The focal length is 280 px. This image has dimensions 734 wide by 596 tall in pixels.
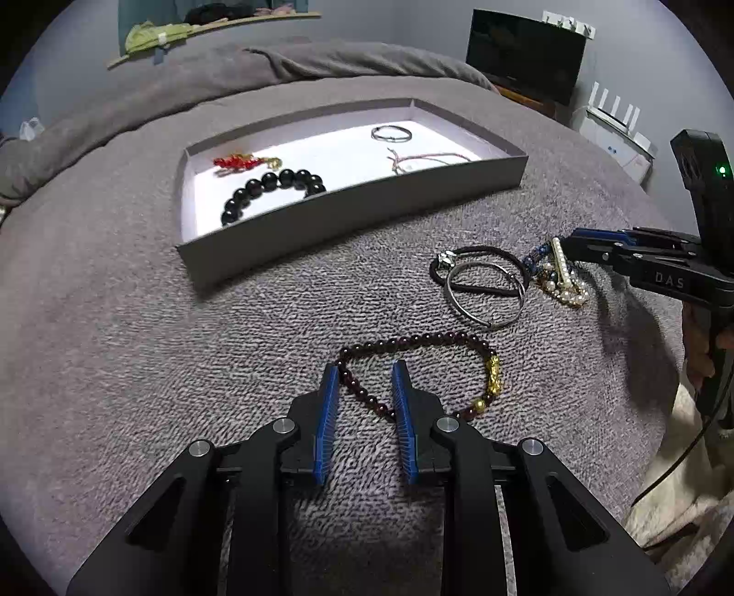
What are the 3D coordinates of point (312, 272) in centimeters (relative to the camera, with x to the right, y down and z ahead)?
(-3.0, -1.7, 15.5)

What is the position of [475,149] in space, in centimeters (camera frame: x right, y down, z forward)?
(12.1, -17.2, 26.6)

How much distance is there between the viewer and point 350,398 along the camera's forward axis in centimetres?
11.2

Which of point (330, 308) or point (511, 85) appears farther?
point (511, 85)

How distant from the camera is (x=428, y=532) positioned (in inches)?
3.07

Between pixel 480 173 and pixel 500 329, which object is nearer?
pixel 500 329

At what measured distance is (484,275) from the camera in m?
0.156

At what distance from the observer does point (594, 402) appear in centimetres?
11.1

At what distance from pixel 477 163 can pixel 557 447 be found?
193mm

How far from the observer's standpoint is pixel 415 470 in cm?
6.2

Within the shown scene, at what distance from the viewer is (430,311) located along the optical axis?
140 millimetres

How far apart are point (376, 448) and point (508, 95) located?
1579mm

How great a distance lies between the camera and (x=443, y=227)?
183 millimetres

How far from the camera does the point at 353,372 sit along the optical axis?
119 mm

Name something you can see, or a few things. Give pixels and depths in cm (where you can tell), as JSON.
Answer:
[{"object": "silver ring bangle", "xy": [391, 133]}, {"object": "pink cord bracelet", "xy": [427, 161]}, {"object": "dark monitor", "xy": [523, 51]}, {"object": "grey tray", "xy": [349, 216], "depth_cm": 16.5}, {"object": "black bead bracelet", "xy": [270, 185]}]

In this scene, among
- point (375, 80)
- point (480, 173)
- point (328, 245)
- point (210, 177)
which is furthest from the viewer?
point (375, 80)

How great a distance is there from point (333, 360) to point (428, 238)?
100 millimetres

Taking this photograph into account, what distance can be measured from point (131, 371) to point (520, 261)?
24.5cm
